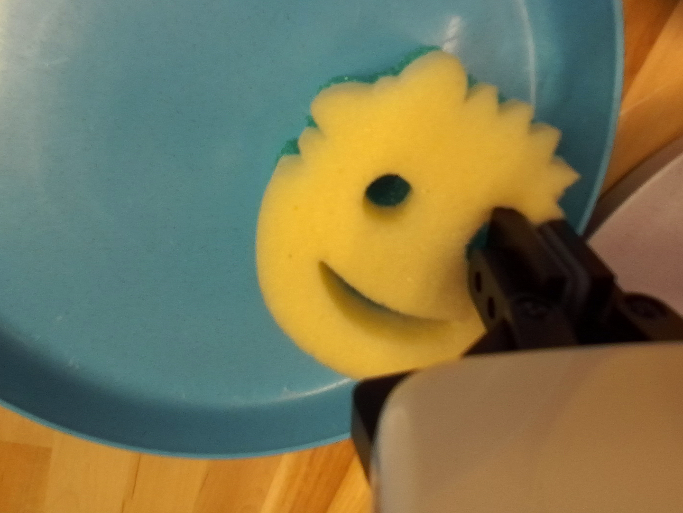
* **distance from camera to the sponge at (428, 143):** 14.3 cm
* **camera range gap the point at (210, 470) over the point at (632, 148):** 4.9 cm
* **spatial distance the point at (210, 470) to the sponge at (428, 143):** 19.4 cm
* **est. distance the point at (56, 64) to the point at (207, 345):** 11.6 cm
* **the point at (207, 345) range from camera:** 20.8 cm
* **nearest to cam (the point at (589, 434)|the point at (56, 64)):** the point at (589, 434)
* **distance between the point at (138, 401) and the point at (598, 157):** 19.9 cm
